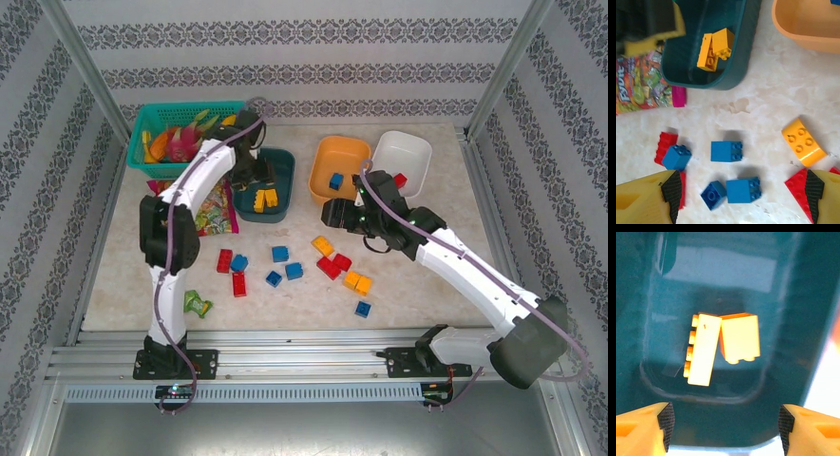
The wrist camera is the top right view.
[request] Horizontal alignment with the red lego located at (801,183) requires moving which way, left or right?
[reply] It's right for the red lego located at (801,183).
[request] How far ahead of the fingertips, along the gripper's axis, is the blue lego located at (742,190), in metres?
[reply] I'd say 0.130 metres.
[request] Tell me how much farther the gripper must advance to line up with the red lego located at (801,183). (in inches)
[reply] 4.5 inches.
